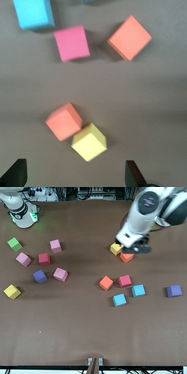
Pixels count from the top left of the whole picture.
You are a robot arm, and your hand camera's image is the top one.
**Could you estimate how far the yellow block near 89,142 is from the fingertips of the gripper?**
250 mm

